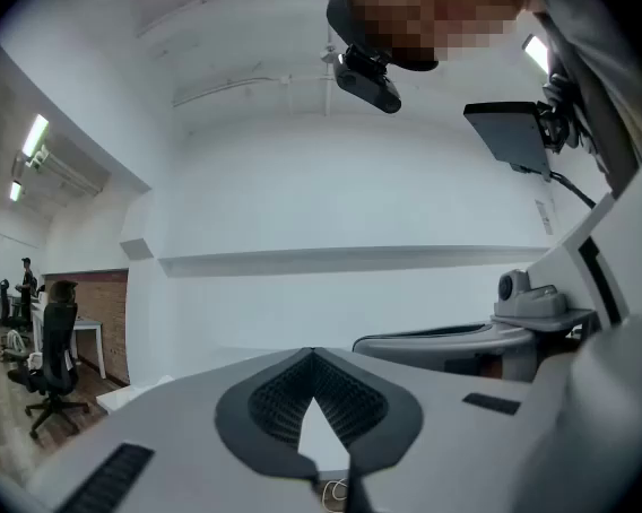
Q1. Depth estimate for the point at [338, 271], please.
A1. About 1.312 metres.

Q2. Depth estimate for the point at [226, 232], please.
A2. About 1.210 metres.

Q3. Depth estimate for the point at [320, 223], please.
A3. About 1.243 metres.

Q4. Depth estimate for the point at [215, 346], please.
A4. About 1.124 metres.

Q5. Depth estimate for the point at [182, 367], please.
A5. About 1.046 metres.

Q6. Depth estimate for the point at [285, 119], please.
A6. About 1.564 metres.

